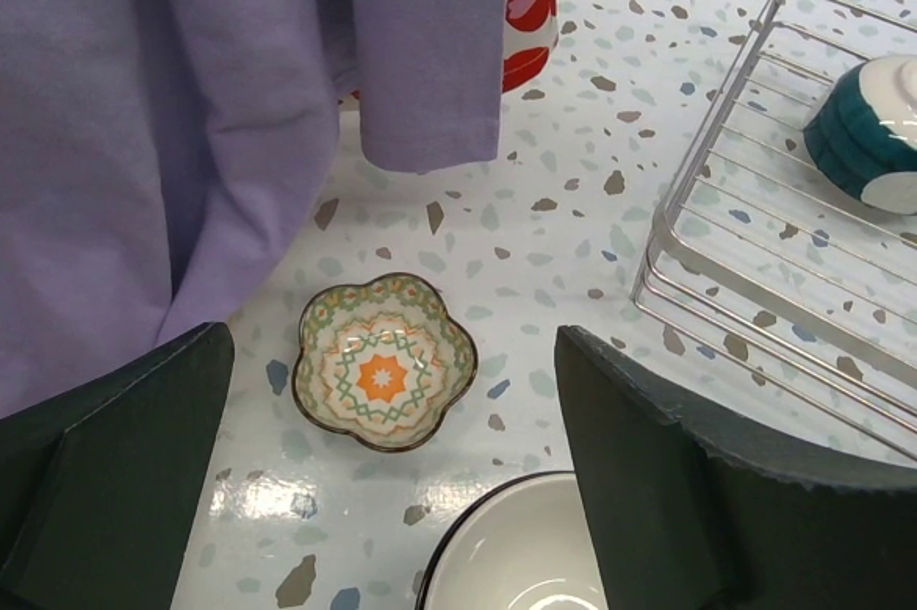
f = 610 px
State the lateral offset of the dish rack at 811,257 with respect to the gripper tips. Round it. 28 cm right to line up with the dish rack at 811,257.
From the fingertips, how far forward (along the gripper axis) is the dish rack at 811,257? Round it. That'd be 19 cm.
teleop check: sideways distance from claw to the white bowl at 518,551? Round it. Approximately 5 cm right.
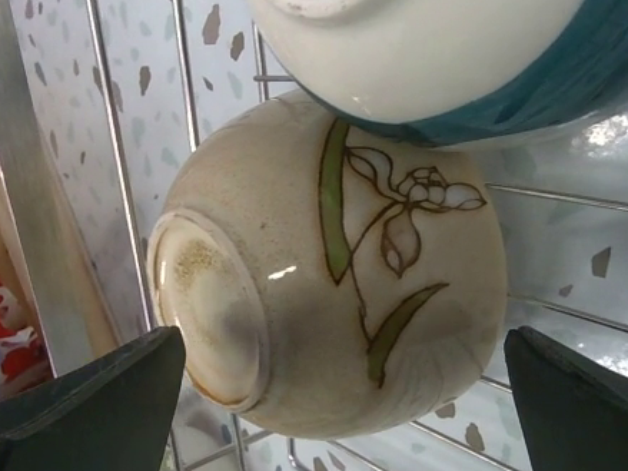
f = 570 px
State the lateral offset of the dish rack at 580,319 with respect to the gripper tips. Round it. 7 cm right to line up with the dish rack at 580,319.
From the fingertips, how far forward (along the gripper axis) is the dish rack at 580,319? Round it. That'd be 2 cm.
